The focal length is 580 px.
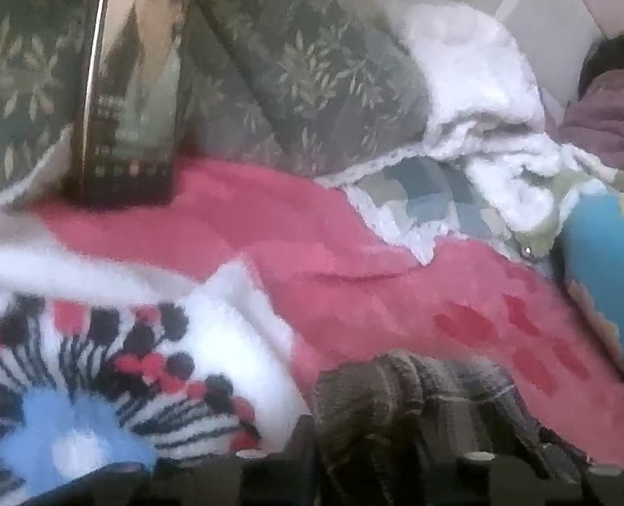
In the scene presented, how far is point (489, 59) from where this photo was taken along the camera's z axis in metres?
0.51

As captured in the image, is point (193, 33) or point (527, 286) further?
point (527, 286)

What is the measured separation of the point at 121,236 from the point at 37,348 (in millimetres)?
80

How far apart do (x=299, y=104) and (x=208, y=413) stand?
0.26m

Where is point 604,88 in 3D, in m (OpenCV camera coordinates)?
(0.581, -0.344, 1.031)

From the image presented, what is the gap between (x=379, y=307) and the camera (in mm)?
320

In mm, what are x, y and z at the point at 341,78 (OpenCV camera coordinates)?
(20, -128, 412)

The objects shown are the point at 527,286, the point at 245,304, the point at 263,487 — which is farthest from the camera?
the point at 527,286

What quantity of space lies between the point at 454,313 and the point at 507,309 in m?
0.09

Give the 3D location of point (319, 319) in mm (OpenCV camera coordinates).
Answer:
(3, 31, 267)

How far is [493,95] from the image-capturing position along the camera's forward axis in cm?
51.5

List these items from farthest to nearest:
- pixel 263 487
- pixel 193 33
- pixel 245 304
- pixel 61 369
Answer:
pixel 193 33 → pixel 245 304 → pixel 61 369 → pixel 263 487

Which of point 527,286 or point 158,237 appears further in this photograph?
point 527,286

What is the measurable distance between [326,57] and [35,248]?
0.28m

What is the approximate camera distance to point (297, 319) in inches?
10.03

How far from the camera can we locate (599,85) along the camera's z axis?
1.04 meters

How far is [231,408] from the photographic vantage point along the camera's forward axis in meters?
0.18

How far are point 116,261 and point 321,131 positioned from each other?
9.24 inches

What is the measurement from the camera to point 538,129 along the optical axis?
0.64 meters

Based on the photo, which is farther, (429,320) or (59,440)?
(429,320)

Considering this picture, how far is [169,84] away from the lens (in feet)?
0.93

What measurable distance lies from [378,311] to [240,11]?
21.8cm

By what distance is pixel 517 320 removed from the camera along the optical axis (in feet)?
1.52
